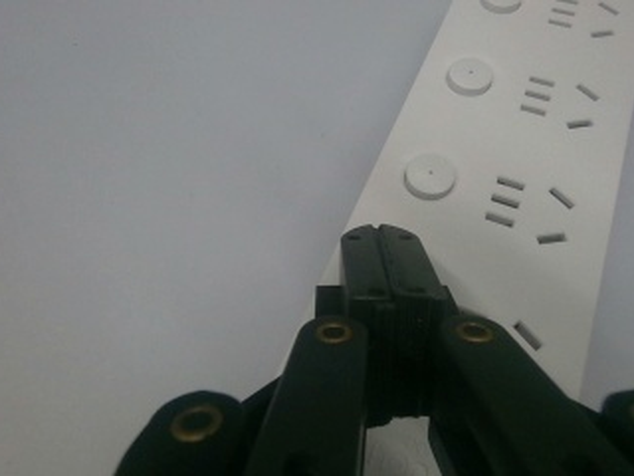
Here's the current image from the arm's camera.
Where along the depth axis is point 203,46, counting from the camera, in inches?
Around 7.9 inches.

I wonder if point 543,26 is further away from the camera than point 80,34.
No.

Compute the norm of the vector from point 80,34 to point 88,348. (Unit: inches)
Around 6.2 inches.

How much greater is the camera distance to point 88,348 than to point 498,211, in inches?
Around 1.1 inches.

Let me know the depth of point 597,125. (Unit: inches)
Around 4.9 inches.

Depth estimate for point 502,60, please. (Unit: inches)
Around 5.4 inches.

